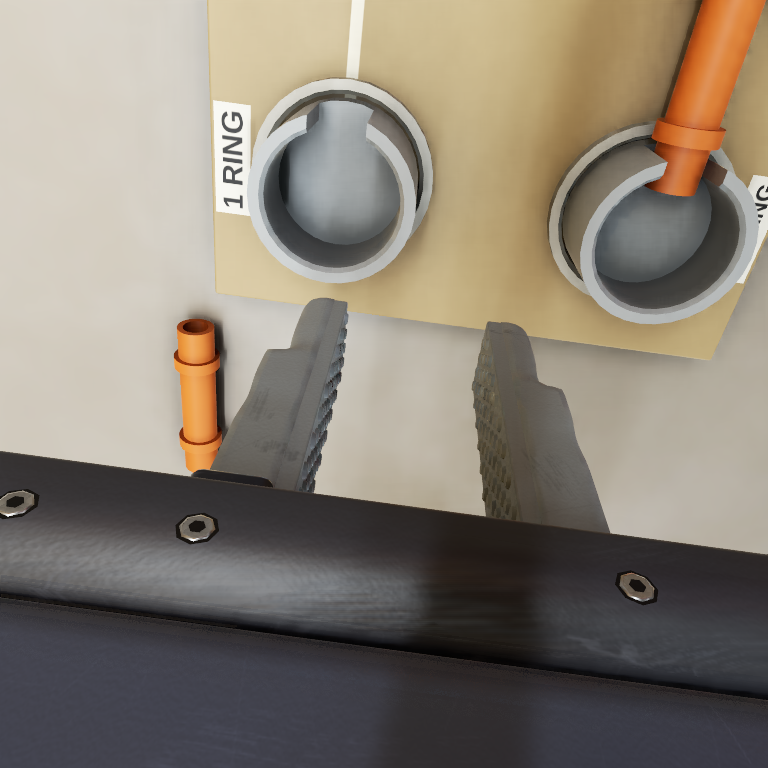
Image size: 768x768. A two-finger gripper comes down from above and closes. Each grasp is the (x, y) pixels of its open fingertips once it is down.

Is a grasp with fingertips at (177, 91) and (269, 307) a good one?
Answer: No

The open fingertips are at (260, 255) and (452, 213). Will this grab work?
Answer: Yes

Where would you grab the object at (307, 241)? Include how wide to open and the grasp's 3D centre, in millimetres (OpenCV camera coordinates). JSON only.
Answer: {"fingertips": [[242, 114], [442, 227]], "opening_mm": 72, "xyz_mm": [-12, -68, 202]}

